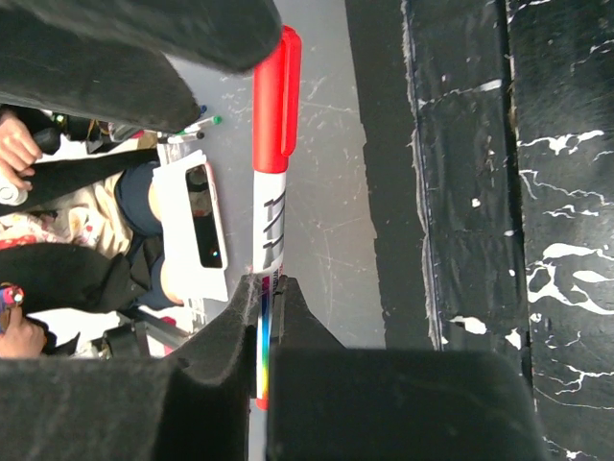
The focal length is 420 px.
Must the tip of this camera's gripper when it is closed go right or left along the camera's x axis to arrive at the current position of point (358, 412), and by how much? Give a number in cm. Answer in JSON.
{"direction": "right", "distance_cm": 1.7}

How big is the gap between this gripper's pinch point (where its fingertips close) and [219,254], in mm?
451

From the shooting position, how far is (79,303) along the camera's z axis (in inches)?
34.57

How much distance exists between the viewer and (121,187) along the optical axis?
2.878 ft

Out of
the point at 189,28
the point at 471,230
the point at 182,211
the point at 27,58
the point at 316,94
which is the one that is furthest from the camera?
the point at 182,211

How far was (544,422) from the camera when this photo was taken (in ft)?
0.911

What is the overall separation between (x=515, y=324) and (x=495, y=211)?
0.253ft

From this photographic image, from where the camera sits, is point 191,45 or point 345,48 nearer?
point 191,45

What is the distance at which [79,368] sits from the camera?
0.032 meters

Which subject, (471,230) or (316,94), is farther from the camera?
(316,94)

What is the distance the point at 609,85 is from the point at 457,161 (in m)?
0.095

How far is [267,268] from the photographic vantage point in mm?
139

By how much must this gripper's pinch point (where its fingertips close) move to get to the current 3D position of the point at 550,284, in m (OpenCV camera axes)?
(0.163, 0.014, 0.112)

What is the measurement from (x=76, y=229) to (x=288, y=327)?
3.080 ft

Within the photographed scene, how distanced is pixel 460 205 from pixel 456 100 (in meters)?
0.072

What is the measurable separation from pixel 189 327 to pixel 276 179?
678 millimetres

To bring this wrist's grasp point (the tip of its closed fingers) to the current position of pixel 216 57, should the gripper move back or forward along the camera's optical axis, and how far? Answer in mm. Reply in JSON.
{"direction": "back", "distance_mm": 80}

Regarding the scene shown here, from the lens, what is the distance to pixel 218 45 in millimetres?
68

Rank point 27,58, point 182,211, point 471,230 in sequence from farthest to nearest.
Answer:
1. point 182,211
2. point 471,230
3. point 27,58

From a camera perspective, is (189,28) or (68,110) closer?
(189,28)

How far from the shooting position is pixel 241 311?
0.337 feet

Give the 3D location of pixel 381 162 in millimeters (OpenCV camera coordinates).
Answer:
(61, -56, 346)

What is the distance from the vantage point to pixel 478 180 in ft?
0.938

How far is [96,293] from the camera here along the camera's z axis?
0.900m

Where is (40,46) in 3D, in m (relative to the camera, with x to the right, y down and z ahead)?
(-0.075, -0.051, 0.113)

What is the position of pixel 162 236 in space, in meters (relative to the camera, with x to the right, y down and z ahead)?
(-0.306, 0.013, 0.870)

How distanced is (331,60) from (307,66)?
0.034m
